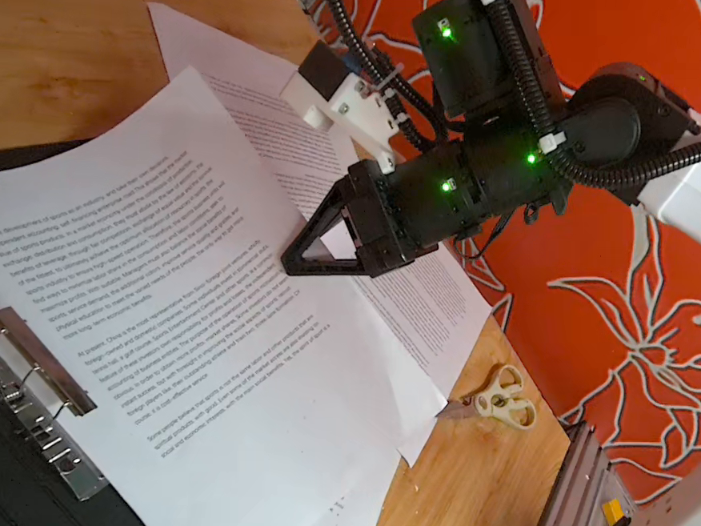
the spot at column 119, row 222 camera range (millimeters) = 459
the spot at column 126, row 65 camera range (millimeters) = 542
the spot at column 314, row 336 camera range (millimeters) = 514
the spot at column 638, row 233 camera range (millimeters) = 657
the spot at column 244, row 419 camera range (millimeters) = 435
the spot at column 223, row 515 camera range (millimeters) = 390
